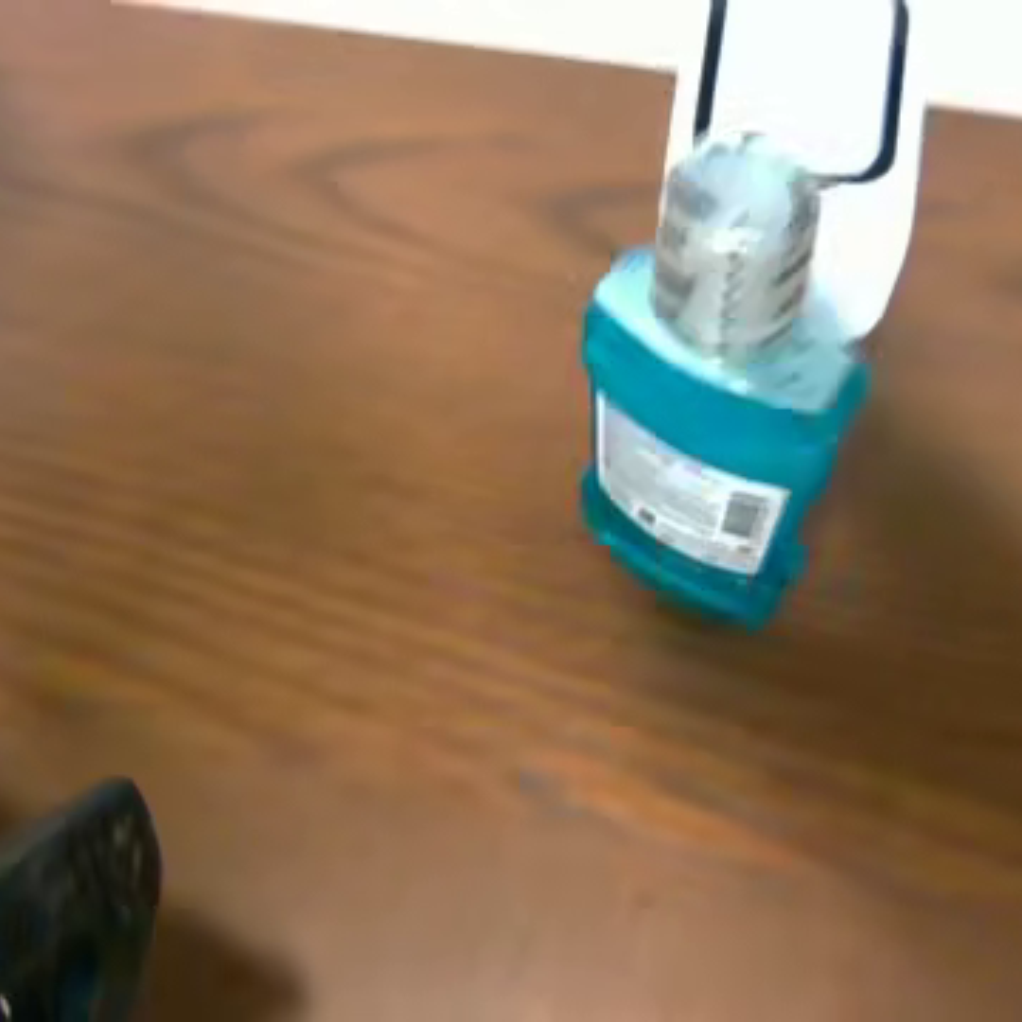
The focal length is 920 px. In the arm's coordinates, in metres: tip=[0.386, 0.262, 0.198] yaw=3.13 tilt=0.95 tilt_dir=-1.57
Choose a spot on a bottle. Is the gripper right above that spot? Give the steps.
Bottle: at (694, 452)
Going straight down, the gripper lands at: (616, 967)
Error right in the picture ≈ 0.020 m
Error up in the picture ≈ 0.103 m
Picture right, in the arm's axes = (cos(yaw), sin(yaw)) = (cos(3.13), sin(3.13)) = (-1.000, 0.012)
Picture up, in the arm's axes = (-sin(yaw), cos(yaw)) = (-0.012, -1.000)
Move = error right × picture right + error up × picture up = 0.020 × (-1.000, 0.012) + 0.103 × (-0.012, -1.000) = (-0.021, -0.103) m
Goal = tip + move = (0.386, 0.262) + (-0.021, -0.103) = (0.365, 0.159) m
Length of the move = √((-0.021)² + (-0.103)²) = 0.105 m
Lined up (within 0.02 m)? 0.105 ≥ 0.02, so no
